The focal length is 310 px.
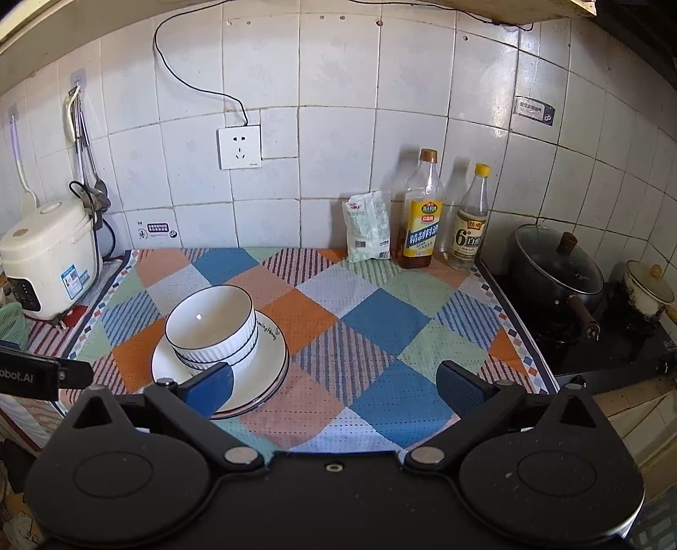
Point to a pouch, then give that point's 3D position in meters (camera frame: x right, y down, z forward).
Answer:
(367, 225), at (0.070, -0.144, 0.647)

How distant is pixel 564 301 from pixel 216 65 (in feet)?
2.70

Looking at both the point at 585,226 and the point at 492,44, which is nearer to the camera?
the point at 492,44

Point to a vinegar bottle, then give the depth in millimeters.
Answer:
[469, 220], 611 millimeters

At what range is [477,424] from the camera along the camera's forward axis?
0.07 m

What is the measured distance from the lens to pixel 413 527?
0.129 ft

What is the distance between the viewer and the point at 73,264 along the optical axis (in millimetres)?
508

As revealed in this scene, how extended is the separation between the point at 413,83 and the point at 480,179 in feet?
0.78

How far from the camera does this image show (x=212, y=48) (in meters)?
0.44

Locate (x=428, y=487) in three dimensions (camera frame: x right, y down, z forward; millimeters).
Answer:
(17, 36, 49)

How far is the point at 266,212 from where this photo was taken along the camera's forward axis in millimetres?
674

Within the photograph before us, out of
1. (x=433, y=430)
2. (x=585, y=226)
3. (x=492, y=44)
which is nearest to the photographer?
(x=433, y=430)

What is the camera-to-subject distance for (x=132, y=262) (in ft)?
2.21

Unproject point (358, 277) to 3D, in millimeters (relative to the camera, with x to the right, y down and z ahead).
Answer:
(50, -35, 650)

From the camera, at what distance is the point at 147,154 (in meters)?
0.56

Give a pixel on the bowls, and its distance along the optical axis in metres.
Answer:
[209, 322], 0.380 metres

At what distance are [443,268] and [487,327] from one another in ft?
0.64

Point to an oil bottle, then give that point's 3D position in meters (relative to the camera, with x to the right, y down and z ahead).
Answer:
(421, 212), at (0.174, -0.165, 0.601)

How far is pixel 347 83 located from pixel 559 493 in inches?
25.17

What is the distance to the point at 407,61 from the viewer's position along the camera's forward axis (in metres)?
0.47

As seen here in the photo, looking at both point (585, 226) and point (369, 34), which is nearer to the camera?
point (369, 34)

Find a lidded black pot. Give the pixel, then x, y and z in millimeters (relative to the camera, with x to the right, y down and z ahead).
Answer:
(553, 271), at (443, -47, 527)
